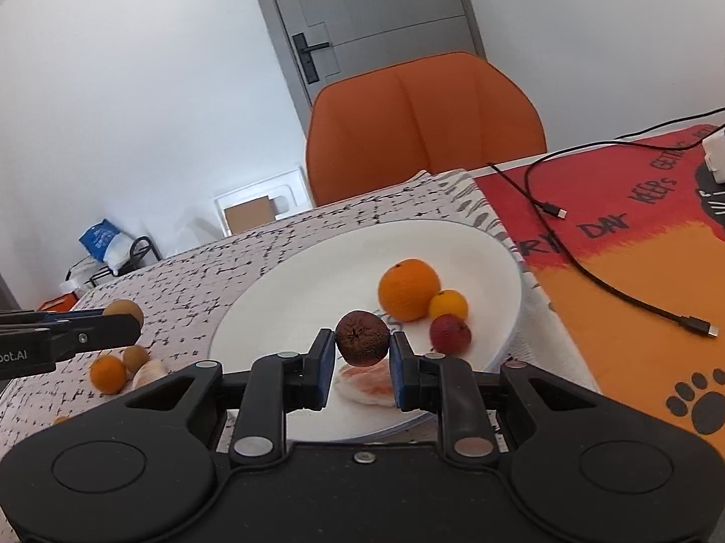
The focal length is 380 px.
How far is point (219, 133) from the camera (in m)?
1.634
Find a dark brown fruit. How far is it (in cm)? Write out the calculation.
Position in the image: (363, 337)
Edge pixels: (362, 311), (362, 366)
Size in pixels = 366 - 311 = 55 px
Actual size ≈ 2.0 cm
Distance from the camera = focal length · actual size / size in pixels = 380 · 2.0 / 55 = 13.8 cm
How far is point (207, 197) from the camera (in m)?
1.771
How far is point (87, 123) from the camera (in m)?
1.539
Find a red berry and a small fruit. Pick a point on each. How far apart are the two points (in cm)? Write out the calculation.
Red berry: at (450, 335), depth ≈ 20.4 cm
Small fruit: at (408, 285), depth ≈ 24.1 cm
Gap across the image ≈ 3.2 cm
Depth gap = 24.1 - 20.4 = 3.7 cm
Straight-line distance = √(gap across the image² + depth gap²) = √(3.2² + 3.7²) = 4.9 cm
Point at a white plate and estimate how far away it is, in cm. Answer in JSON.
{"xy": [333, 278], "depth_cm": 30.8}
